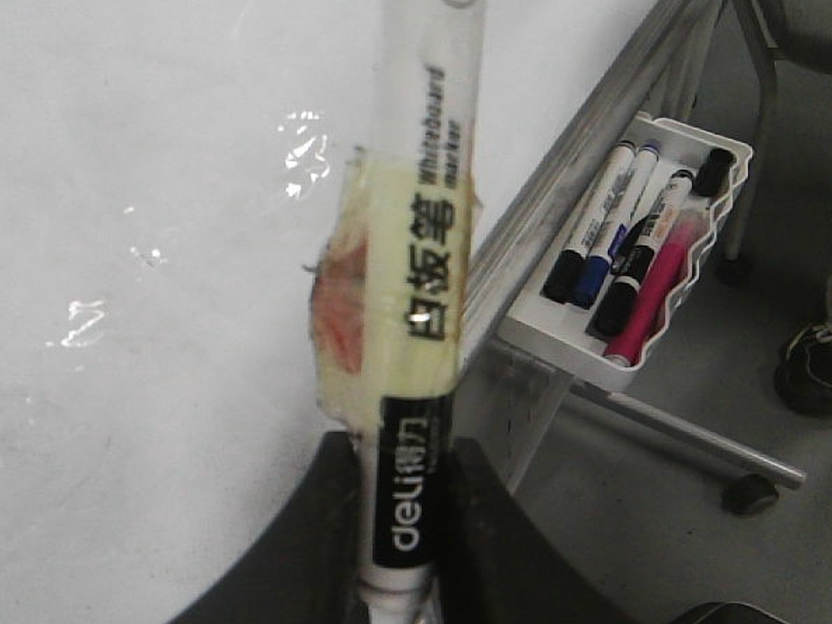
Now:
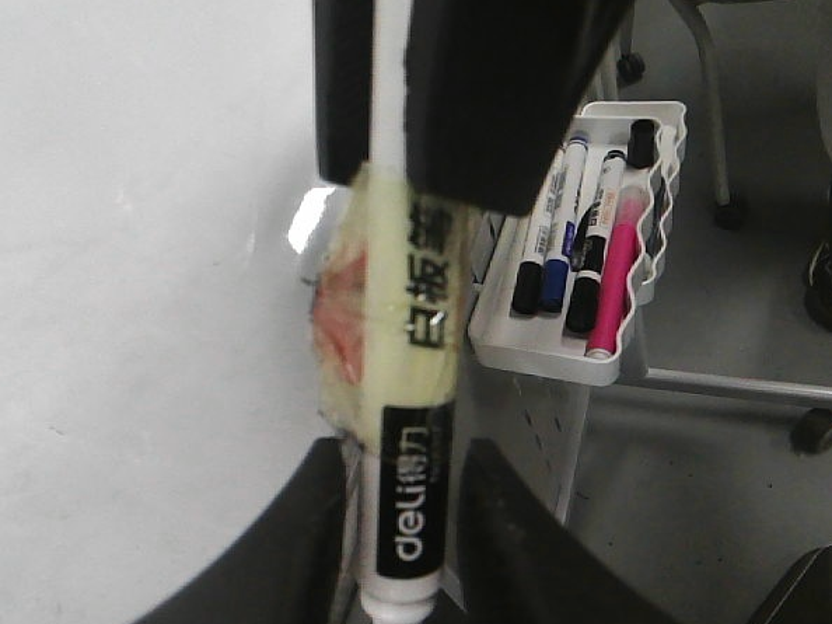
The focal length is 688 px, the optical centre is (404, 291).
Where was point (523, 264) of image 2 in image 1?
[565, 251]
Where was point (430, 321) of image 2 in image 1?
moved
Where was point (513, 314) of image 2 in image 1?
[542, 296]
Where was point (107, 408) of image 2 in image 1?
[204, 255]
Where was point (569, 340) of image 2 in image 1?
[590, 338]
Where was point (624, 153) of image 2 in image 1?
[693, 176]
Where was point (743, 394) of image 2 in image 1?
[692, 441]
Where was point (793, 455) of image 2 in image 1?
[720, 511]
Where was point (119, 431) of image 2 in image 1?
[211, 281]
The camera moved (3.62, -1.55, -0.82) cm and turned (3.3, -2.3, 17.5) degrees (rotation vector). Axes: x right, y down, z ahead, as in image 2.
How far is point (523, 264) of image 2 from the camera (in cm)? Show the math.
In image 1: (565, 251)
Lens distortion: small
With the camera's turn undone = (565, 251) rotated by (-3.3, 2.3, -17.5) degrees = (580, 239)
Parallax in x = 580 - 523 = 57 px
Pixels from centre = 580 - 404 = 176 px
Depth = (focal length * move right - pixels from centre * move ahead) / parallax = (688 * 3.62 - 176 * (-0.82)) / 57 = (2490.56 - (-144.32)) / 57 = 2634.88 / 57 = 46.2 cm
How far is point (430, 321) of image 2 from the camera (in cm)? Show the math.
In image 1: it moved, so can't triangulate
Depth: about 10.6 cm
